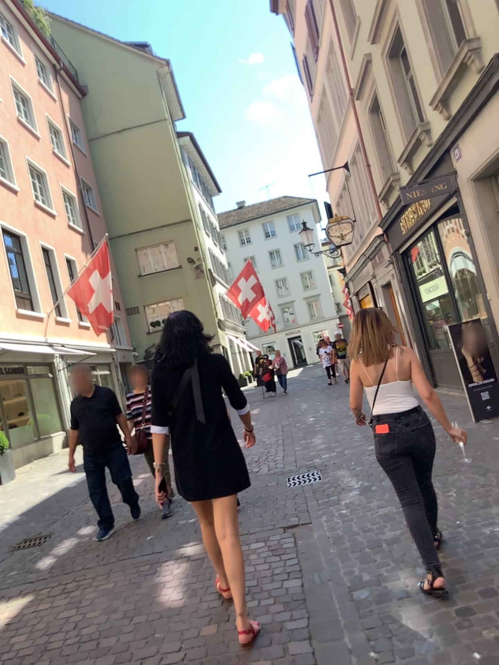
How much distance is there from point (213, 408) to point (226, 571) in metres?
0.84

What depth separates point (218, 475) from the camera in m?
2.84

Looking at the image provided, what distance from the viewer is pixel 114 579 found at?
157 inches

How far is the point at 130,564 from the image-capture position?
428 centimetres

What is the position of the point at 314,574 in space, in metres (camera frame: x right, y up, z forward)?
(0.39, -1.49, 3.38)

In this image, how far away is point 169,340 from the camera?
2943 millimetres

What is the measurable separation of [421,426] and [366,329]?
60 centimetres

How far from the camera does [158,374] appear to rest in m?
2.99

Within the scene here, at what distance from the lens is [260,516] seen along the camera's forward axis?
475 centimetres

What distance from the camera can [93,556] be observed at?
467cm

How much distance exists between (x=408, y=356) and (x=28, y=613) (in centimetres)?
295

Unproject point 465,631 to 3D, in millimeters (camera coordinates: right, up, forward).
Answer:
(931, -1304, 2391)

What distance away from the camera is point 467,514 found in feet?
12.4

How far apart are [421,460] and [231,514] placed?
1060 millimetres

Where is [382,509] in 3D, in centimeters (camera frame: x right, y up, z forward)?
(103, -140, 431)

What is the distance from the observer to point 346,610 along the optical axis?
285cm

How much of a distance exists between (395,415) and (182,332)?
4.11 ft
